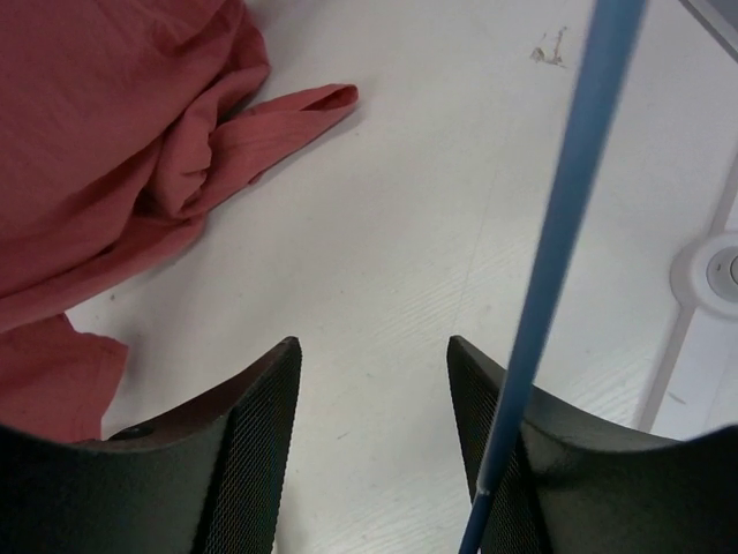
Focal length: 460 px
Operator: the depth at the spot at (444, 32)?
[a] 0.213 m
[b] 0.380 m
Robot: [b] 0.380 m
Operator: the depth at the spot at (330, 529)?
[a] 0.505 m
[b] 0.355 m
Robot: [b] 0.355 m
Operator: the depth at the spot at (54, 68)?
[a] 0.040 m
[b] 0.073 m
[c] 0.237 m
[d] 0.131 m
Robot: [c] 0.237 m
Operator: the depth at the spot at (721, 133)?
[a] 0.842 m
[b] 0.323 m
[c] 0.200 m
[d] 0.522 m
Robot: [b] 0.323 m
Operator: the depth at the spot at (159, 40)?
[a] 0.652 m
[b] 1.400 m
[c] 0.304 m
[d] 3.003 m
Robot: [c] 0.304 m
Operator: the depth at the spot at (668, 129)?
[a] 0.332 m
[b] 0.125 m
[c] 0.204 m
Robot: [a] 0.332 m
